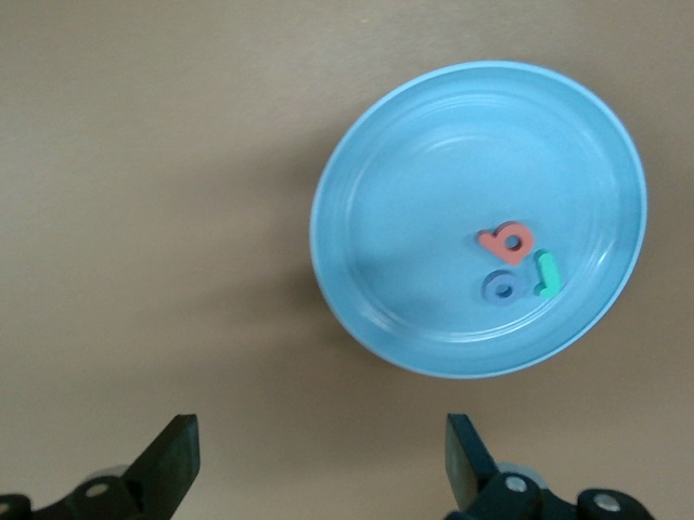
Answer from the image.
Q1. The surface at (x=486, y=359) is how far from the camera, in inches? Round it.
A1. 11 in

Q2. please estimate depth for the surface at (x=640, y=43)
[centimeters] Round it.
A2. 23 cm

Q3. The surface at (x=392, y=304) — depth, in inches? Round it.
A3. 11 in

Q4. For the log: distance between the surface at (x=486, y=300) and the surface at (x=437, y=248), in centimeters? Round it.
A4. 5 cm

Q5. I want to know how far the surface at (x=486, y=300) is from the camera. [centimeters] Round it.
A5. 28 cm

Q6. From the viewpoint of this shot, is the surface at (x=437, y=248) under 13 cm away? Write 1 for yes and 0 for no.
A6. 0

